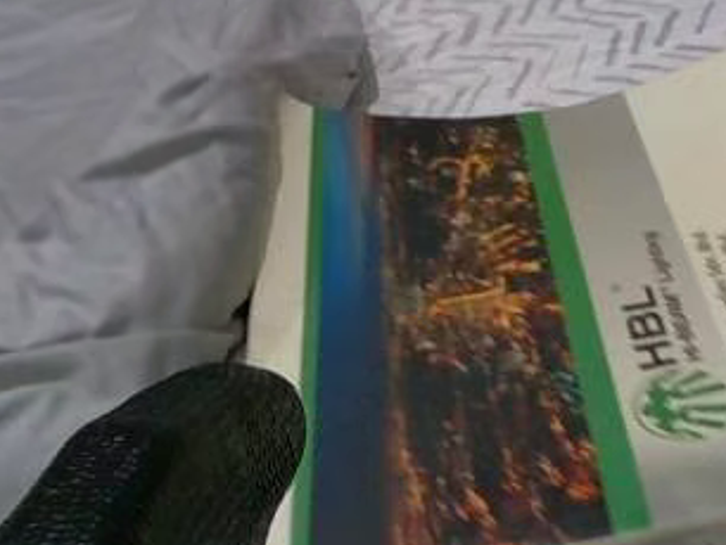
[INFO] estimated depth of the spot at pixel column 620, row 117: 14 in
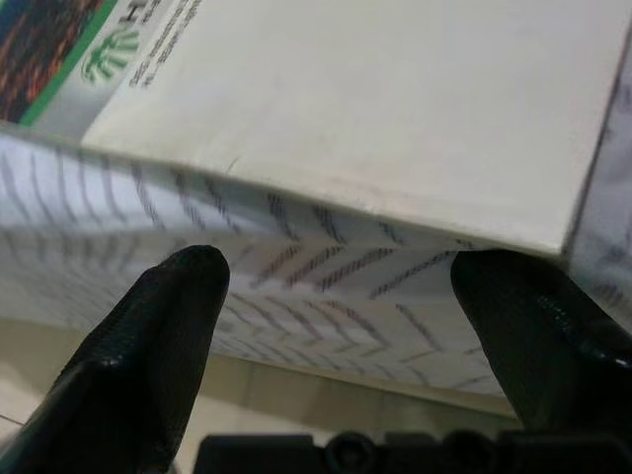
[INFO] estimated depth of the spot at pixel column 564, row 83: 3 in
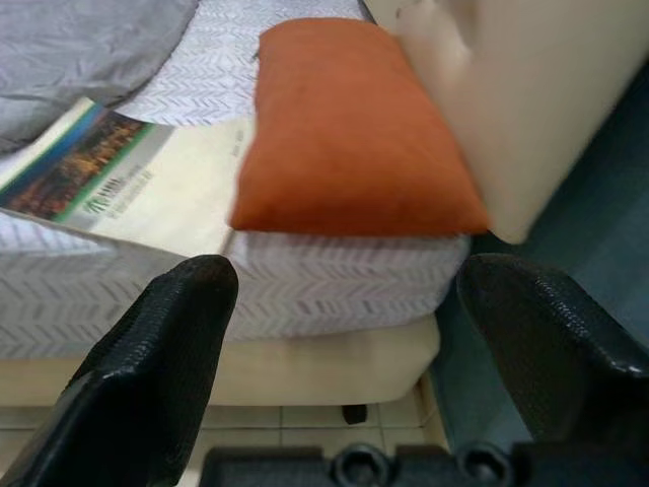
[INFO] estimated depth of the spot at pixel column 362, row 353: 23 in
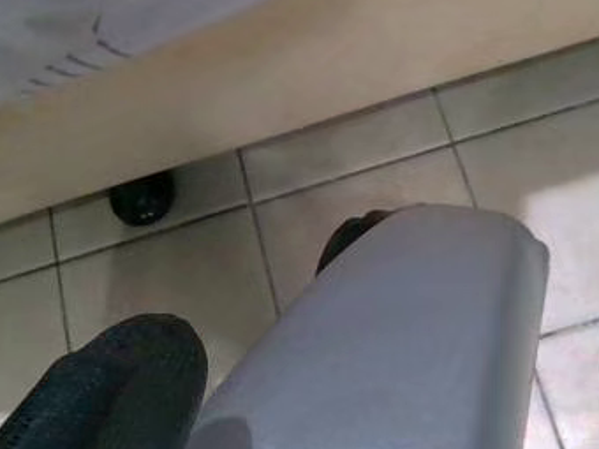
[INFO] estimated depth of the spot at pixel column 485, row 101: 27 in
